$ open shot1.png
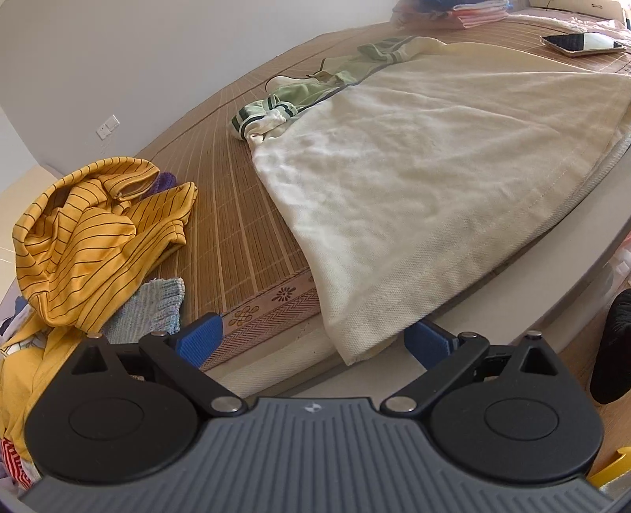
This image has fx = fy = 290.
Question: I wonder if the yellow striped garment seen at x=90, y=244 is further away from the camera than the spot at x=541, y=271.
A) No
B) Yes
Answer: B

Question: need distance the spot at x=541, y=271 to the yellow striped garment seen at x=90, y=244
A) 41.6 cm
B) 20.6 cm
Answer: A

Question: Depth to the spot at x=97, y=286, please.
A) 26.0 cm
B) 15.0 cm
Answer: A

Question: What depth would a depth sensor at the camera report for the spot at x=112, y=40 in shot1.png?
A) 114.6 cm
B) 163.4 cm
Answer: A

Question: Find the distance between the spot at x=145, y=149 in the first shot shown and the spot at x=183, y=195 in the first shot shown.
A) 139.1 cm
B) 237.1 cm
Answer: A

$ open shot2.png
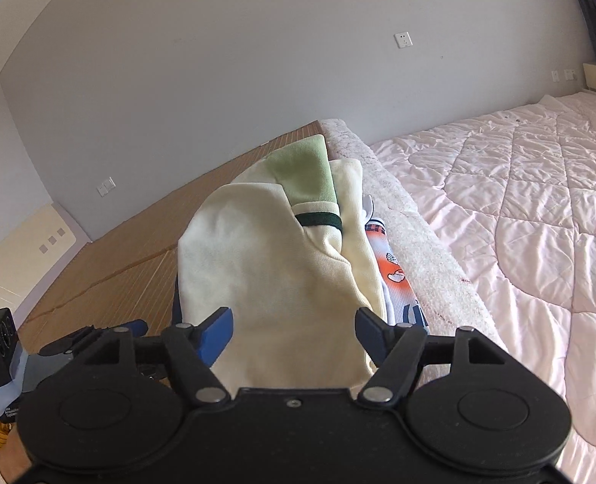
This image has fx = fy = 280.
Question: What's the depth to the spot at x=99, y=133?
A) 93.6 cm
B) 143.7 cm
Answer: B

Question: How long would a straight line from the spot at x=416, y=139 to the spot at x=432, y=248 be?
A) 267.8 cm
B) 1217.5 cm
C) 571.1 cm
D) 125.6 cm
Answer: D

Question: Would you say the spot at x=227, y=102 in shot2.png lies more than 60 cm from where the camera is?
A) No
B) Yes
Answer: B

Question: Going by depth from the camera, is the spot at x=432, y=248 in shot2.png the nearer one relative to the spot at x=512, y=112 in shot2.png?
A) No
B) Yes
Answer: B

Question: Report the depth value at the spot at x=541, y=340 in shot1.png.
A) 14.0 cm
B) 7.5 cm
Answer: B

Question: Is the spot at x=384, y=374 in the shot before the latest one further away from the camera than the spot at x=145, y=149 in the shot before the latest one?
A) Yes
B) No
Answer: B

